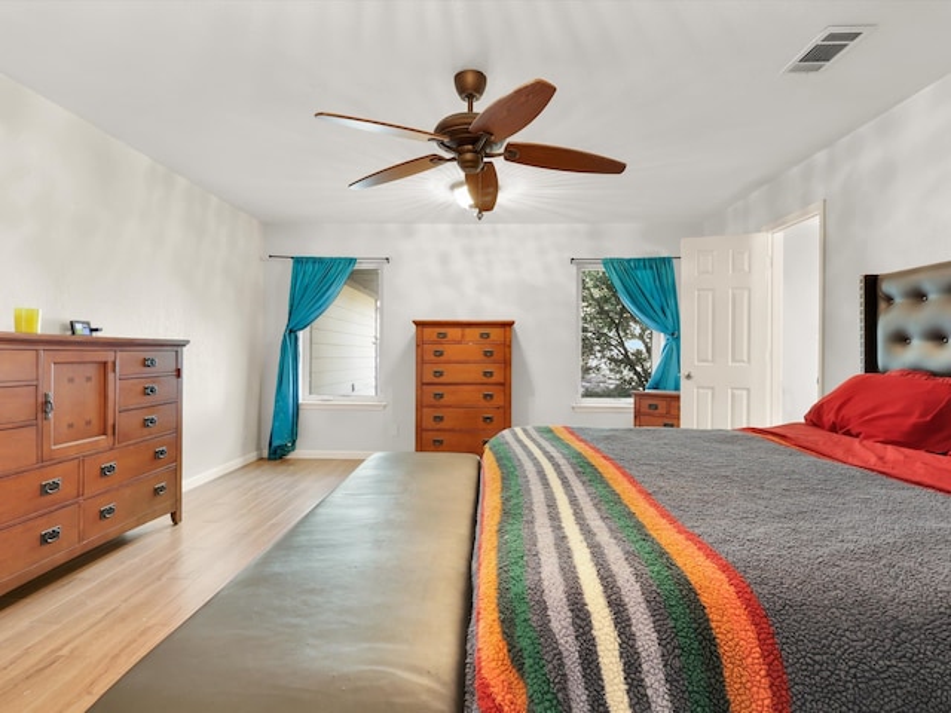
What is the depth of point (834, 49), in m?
2.229
